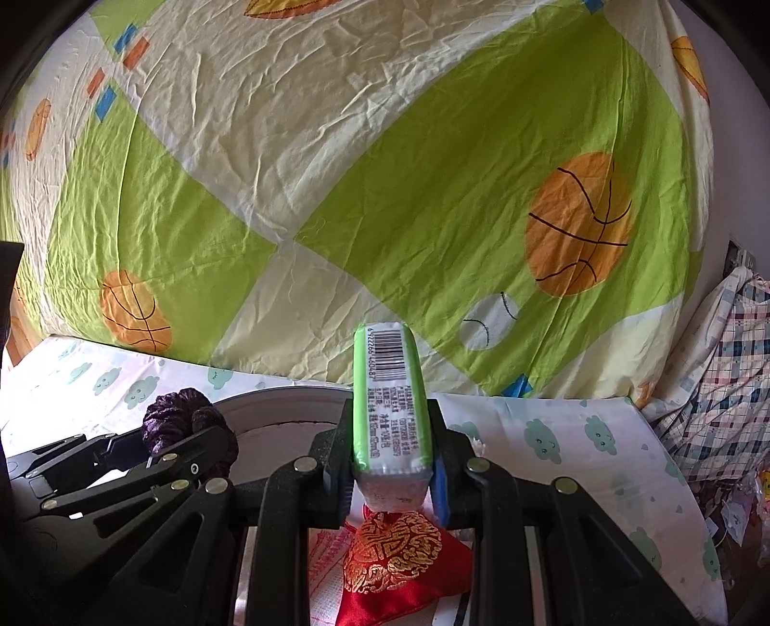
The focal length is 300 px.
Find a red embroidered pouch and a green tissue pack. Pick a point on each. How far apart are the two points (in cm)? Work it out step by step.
Red embroidered pouch: at (400, 568), depth ≈ 10.8 cm
Green tissue pack: at (390, 410), depth ≈ 9.6 cm
Difference across the image ≈ 8.8 cm
Depth difference = 10.8 - 9.6 = 1.2 cm
Distance = sqrt(difference across the image^2 + depth difference^2) = sqrt(8.8^2 + 1.2^2) = 8.9 cm
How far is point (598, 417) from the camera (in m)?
0.308
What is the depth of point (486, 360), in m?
0.328
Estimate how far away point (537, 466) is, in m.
0.250
